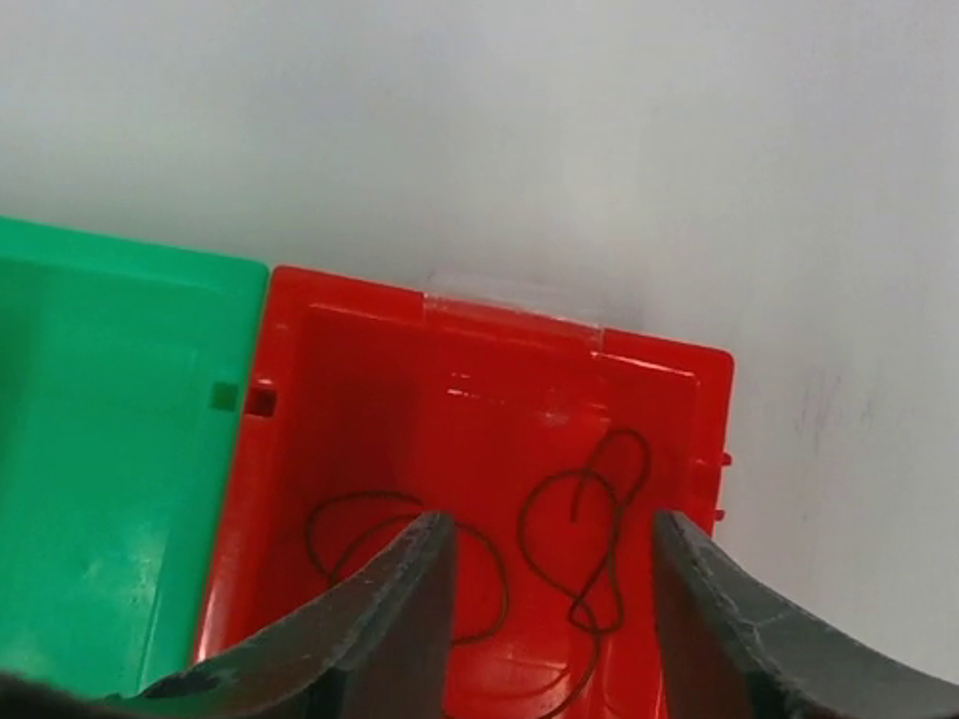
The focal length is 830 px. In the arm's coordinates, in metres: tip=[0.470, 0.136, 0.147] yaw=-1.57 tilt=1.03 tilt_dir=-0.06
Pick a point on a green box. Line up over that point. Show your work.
Green box: at (0, 361)
Where the gripper would land: (514, 536)
Offset right in the picture ~ -0.166 m
Offset up in the picture ~ 0.055 m
Picture right, in the arm's axes = (cos(yaw), sin(yaw)) = (cos(-1.57), sin(-1.57)) = (0.001, -1.000)
Picture up, in the arm's axes = (-sin(yaw), cos(yaw)) = (1.000, 0.001)
Move = offset right * picture right + offset up * picture up = -0.166 * (0.001, -1.000) + 0.055 * (1.000, 0.001) = (0.055, 0.166) m
Goal = tip + move = (0.470, 0.136) + (0.055, 0.166) = (0.525, 0.302) m
Length of the move = sqrt(0.055**2 + 0.166**2) = 0.175 m
Lined up already (within 0.02 m)? 0.175 >= 0.02, so no
